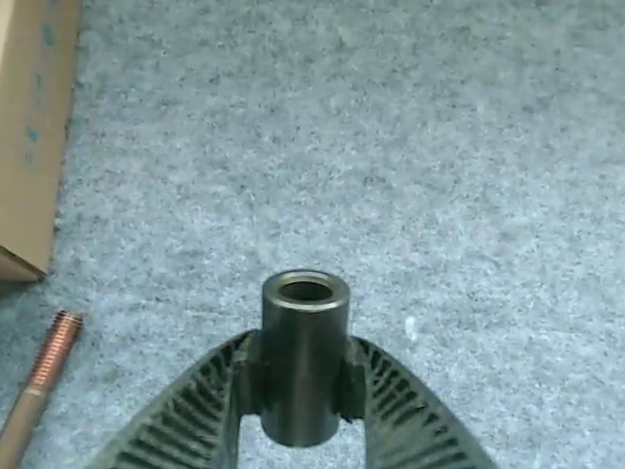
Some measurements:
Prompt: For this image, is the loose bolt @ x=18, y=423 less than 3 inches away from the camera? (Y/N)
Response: N

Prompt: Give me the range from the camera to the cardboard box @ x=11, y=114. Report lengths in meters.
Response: 0.187

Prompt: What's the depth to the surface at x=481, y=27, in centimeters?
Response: 25.5

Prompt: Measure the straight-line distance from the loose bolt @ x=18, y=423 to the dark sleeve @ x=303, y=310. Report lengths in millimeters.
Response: 136

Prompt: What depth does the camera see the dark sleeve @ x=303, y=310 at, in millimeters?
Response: 102

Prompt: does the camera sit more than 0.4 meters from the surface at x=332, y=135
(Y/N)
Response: N

